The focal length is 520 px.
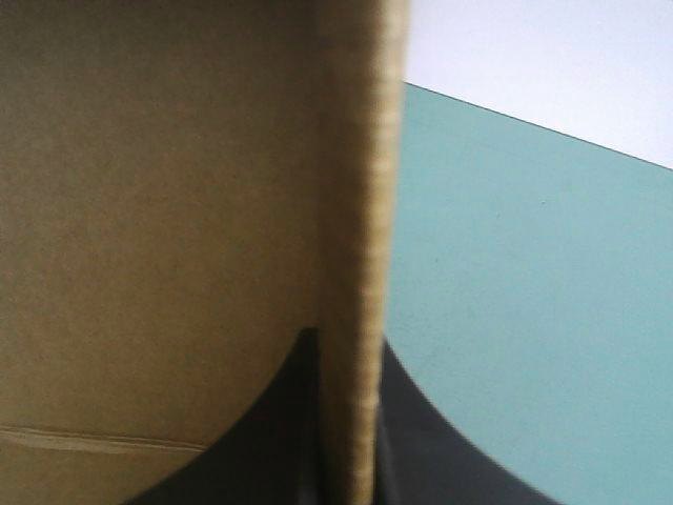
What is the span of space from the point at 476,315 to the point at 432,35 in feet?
1.026

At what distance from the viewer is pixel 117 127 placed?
6.33 inches

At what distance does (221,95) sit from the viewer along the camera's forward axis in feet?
0.513

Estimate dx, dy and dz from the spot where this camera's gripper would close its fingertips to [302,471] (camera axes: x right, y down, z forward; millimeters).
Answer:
(-6, -1, -56)

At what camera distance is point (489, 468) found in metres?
0.069

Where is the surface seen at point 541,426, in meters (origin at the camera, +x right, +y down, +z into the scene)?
(0.177, 0.171, 0.450)

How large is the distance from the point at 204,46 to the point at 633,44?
1.726 ft

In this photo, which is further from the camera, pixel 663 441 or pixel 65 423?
pixel 663 441

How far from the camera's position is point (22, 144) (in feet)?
0.537

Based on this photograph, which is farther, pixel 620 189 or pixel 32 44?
pixel 620 189

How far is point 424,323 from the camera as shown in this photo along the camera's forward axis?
0.487m

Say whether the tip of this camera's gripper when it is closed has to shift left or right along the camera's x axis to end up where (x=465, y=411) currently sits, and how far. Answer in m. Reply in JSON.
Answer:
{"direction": "right", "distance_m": 0.111}

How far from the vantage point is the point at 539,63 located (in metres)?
0.572

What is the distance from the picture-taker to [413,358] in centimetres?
47.1

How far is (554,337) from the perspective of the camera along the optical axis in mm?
491

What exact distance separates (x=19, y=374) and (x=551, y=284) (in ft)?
1.526

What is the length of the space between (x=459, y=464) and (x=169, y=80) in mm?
133

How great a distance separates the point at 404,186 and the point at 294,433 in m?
0.496

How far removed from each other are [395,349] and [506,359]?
10.2cm

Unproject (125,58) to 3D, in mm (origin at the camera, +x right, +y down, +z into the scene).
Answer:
(-62, -50, 156)

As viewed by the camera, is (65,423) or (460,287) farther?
(460,287)

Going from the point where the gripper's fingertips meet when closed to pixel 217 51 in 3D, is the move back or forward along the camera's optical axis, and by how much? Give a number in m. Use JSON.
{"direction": "forward", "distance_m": 0.031}

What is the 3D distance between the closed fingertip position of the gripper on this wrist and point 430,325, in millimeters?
380

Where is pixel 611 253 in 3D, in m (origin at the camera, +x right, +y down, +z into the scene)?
(0.284, 0.026, 0.540)

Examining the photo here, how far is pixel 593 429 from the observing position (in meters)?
0.452
